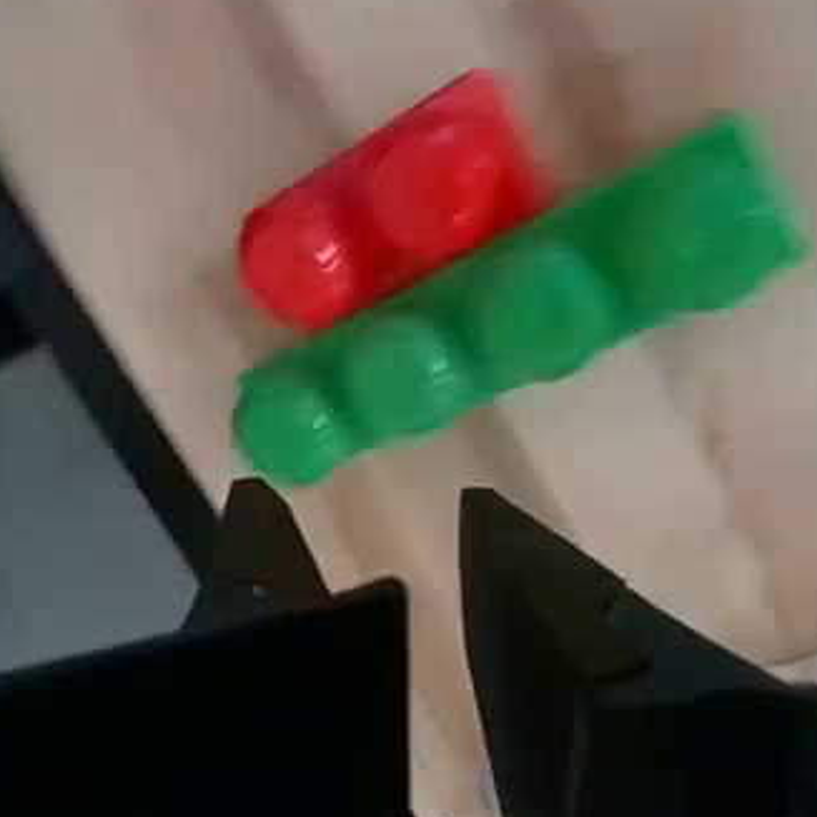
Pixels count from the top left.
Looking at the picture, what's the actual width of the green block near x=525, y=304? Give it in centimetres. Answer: about 2.9 centimetres
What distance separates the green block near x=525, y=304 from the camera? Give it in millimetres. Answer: about 154 millimetres
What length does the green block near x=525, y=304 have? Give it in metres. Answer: about 0.123 metres
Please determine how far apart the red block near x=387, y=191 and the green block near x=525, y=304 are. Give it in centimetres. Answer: about 3.4 centimetres
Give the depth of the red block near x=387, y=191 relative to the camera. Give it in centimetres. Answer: about 15.3 centimetres
